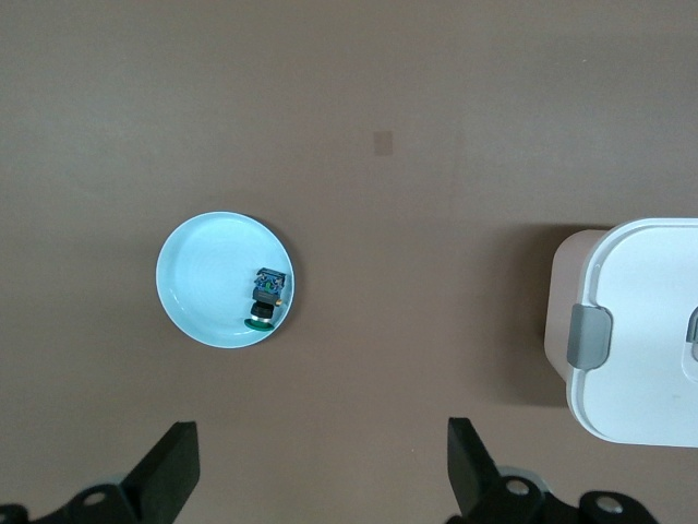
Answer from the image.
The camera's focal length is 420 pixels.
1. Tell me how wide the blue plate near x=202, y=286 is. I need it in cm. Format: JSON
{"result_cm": 18.6}
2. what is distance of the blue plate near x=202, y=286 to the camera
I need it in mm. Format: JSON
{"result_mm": 577}
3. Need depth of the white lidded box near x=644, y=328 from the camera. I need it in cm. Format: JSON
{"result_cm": 41.5}
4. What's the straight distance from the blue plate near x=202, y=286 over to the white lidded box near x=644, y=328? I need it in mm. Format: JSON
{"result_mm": 521}
